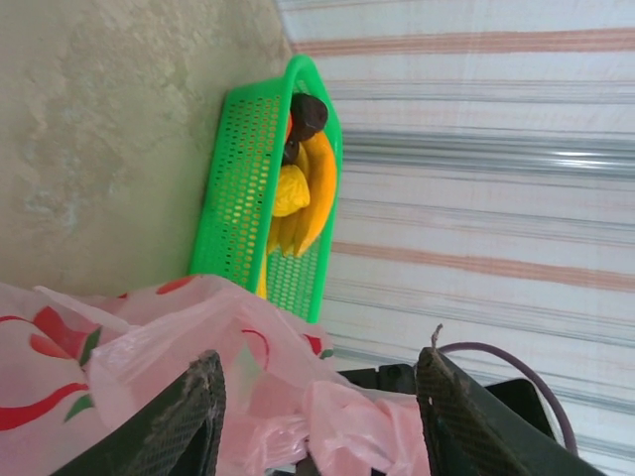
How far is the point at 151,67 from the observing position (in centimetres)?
34.0

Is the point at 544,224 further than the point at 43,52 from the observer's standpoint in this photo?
Yes

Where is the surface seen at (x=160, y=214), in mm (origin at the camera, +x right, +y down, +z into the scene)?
(-148, -20, 374)

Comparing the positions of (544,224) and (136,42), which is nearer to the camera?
(136,42)

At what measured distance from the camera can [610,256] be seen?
0.75 meters

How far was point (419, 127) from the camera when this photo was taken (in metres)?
0.85

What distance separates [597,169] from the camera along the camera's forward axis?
0.79m

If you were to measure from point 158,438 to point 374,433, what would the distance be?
0.08 meters

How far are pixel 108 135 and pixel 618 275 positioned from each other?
878 mm

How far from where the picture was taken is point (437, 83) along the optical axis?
0.71 metres

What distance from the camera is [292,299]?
1.974 ft

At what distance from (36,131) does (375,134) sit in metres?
0.75

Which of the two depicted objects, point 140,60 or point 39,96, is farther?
point 140,60

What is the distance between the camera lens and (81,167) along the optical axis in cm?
28.4

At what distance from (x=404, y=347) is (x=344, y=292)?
170mm

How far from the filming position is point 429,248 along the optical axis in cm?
84.2

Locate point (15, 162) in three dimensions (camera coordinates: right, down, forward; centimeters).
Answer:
(-18.6, -4.6, 23.9)

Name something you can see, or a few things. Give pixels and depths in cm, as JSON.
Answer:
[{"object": "green tray", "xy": [243, 197], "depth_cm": 40.4}]
